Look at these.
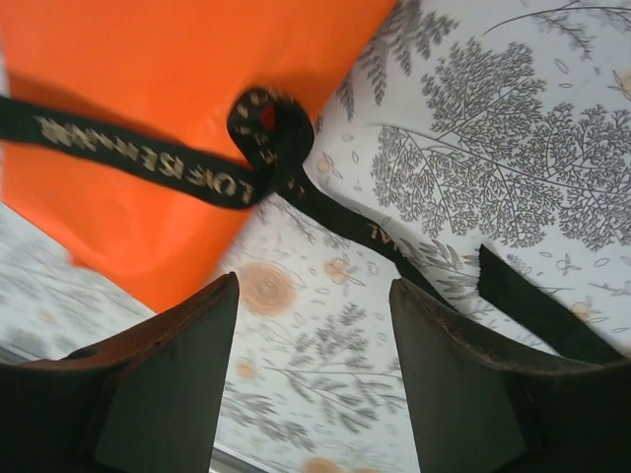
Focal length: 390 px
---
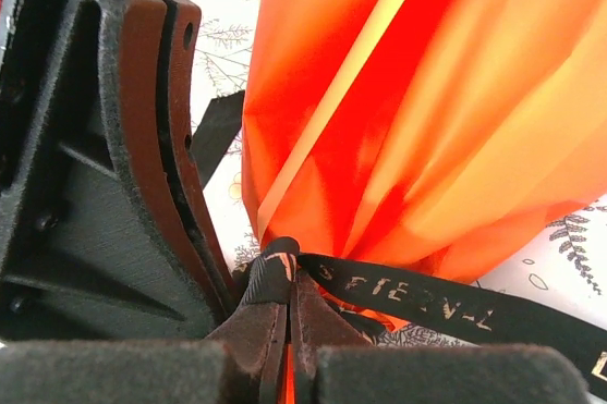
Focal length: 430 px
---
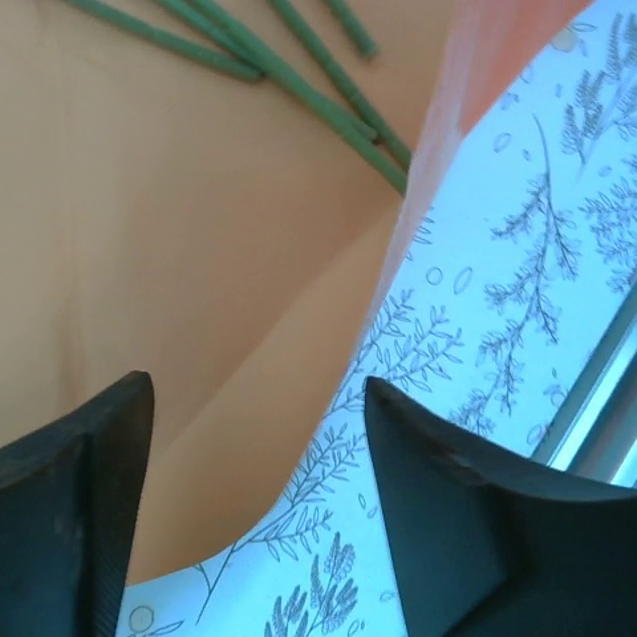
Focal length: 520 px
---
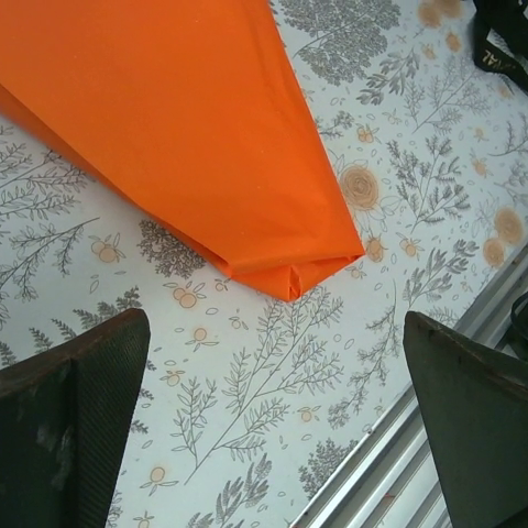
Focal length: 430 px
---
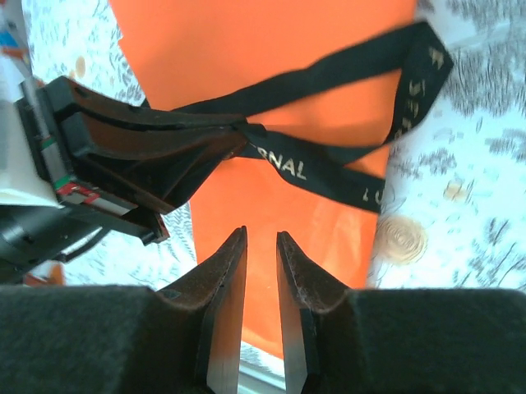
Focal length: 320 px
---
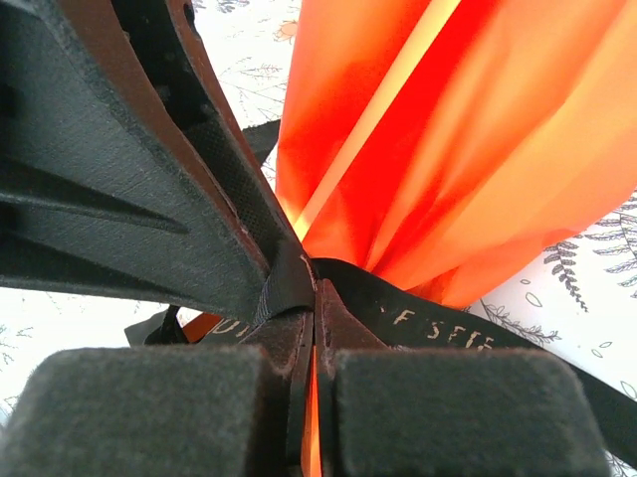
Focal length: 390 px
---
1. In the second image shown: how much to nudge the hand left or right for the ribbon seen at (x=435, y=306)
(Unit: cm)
right: 5.4 cm
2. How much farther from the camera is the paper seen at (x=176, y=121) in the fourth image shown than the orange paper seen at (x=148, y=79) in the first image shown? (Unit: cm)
8.2 cm
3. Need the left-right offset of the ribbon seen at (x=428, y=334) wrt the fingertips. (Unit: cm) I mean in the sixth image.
right: 4.8 cm
